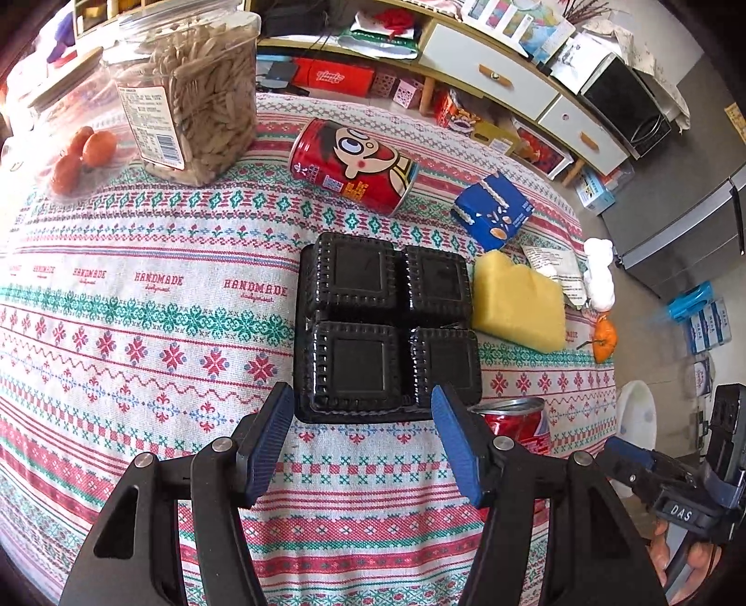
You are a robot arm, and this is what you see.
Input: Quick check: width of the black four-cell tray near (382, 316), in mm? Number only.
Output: 111
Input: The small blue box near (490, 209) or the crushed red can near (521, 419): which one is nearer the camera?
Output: crushed red can
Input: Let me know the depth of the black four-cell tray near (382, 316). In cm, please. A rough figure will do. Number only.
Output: 17
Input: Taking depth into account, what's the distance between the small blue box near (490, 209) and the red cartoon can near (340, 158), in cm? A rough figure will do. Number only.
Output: 15
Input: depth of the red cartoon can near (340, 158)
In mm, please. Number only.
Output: 177
